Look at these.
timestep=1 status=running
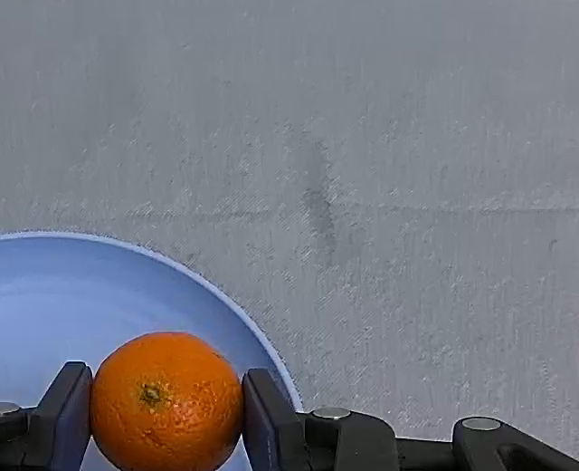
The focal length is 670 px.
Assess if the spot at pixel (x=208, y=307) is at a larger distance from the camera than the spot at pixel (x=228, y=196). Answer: nope
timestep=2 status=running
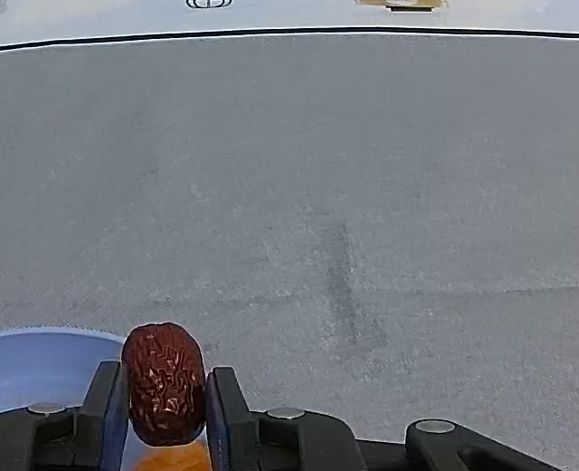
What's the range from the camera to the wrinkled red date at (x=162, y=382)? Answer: 13.3 cm
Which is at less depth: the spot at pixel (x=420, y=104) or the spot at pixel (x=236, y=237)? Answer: the spot at pixel (x=236, y=237)
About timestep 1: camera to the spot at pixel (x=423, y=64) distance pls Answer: 38.9 cm
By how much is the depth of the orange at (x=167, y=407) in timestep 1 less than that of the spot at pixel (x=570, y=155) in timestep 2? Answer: 24.3 cm
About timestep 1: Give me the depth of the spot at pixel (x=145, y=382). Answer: 12.8 cm
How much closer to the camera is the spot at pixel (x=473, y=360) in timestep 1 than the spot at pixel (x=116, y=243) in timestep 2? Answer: 4.9 cm
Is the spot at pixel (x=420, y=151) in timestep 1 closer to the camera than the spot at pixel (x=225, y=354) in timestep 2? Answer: nope
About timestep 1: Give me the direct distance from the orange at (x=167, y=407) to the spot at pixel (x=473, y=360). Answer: 17.5 cm
